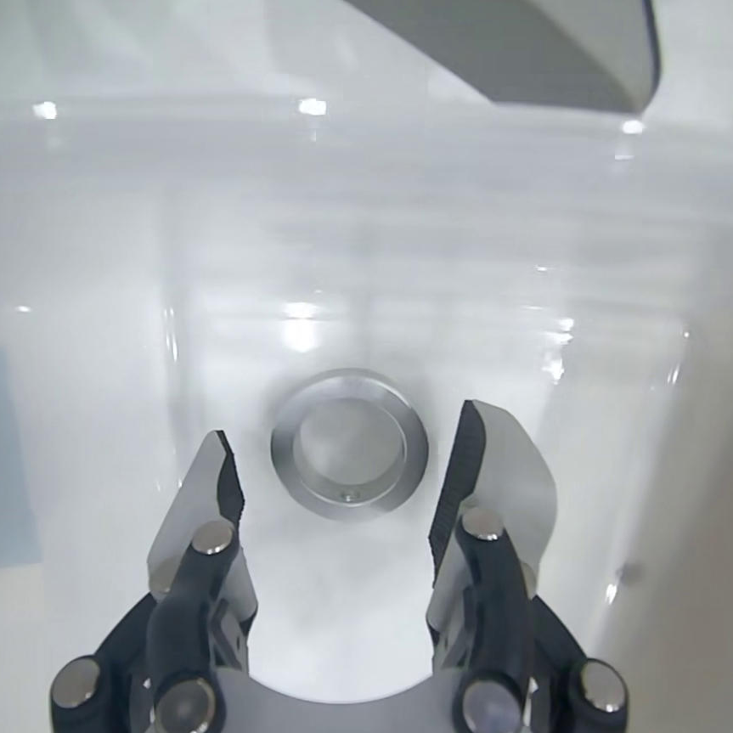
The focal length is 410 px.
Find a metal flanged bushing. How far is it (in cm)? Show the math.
Position in the image: (349, 440)
Edges: (313, 379), (383, 512)
Size in pixels = sqrt((383 - 313)^2 + (512 - 379)^2) = 150 px
Real size ≈ 5.2 cm
Depth = focal length * real size / size in pixels = 410 * 5.2 / 150 = 14.2 cm
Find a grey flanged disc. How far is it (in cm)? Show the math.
Position in the image: (334, 499)
Edges: (305, 382), (390, 509)
Size in pixels = sqrt((390 - 305)^2 + (509 - 382)^2) = 153 px
Real size ≈ 5.3 cm
Depth = focal length * real size / size in pixels = 410 * 5.3 / 153 = 14.2 cm
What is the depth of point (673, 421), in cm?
13.8
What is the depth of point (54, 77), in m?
0.109
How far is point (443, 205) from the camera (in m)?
0.122
